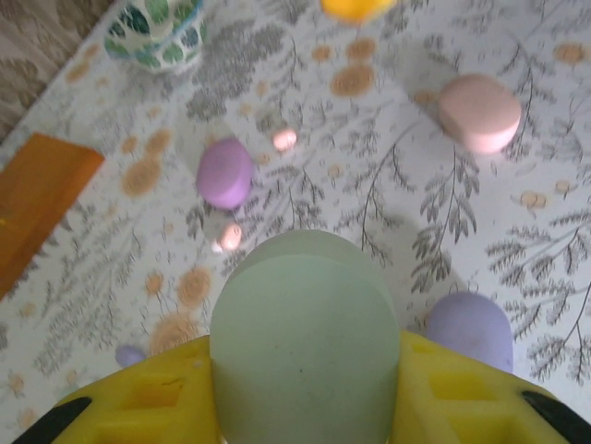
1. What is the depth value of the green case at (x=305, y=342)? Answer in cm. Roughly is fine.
about 7 centimeters
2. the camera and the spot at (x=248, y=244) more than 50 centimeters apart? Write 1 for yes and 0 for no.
0
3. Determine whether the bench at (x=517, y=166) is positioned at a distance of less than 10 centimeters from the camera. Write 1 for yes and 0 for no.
0
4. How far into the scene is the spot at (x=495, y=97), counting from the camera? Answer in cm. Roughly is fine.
about 24 centimeters
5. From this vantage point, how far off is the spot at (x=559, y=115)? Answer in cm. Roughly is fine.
about 24 centimeters
